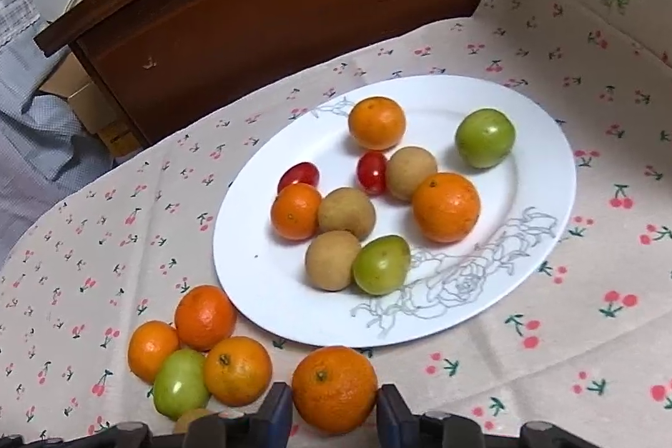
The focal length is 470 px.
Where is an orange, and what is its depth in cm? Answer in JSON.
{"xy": [334, 388], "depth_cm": 14.1}
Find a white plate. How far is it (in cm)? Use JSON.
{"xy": [263, 272], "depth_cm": 24.3}
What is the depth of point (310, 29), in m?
0.381
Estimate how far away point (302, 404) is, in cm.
14.4
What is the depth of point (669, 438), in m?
0.128
